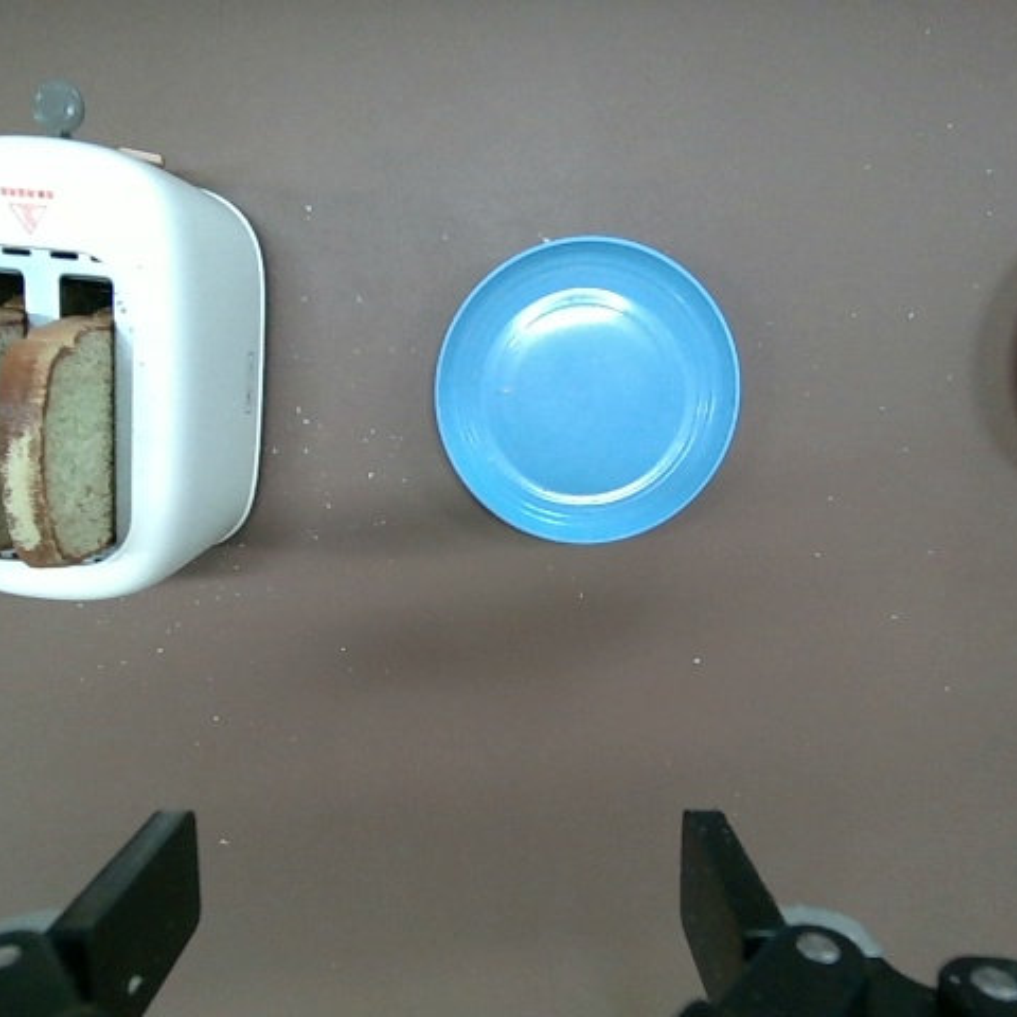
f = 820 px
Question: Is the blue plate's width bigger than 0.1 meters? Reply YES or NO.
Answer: YES

